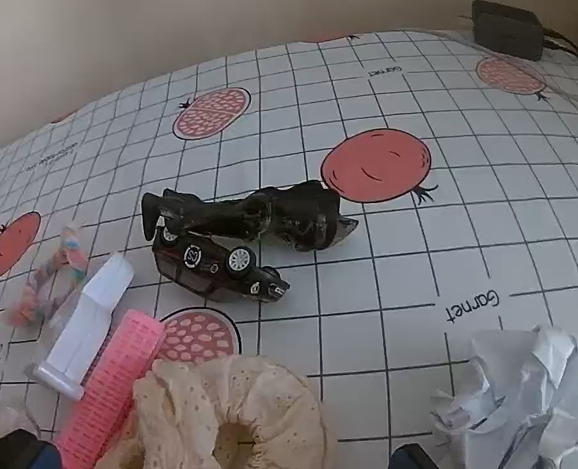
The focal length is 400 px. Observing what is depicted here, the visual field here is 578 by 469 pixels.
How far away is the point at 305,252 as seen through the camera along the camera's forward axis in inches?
8.33

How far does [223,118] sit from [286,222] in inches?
6.03

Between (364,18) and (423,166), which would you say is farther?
(364,18)

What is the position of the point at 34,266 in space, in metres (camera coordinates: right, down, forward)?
(-0.191, 0.016, 0.255)

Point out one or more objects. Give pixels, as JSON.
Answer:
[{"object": "cream scrunchie", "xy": [216, 448]}]

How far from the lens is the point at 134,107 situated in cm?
36.0

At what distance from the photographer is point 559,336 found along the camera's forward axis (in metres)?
0.113

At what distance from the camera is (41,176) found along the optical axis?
0.333m

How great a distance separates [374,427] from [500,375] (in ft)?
0.202

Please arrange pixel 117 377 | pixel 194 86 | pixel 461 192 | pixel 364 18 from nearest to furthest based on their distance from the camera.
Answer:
pixel 117 377 → pixel 461 192 → pixel 194 86 → pixel 364 18

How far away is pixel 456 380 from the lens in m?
0.156

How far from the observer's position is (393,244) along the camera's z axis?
0.205 metres

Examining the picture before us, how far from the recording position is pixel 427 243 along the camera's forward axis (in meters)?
0.202

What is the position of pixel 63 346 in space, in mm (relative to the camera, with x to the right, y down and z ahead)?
(-104, 48, 155)

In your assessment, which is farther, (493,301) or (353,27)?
(353,27)

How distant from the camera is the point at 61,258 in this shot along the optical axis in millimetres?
242

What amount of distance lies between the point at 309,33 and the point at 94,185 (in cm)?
29.5

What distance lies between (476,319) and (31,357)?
26.1 cm
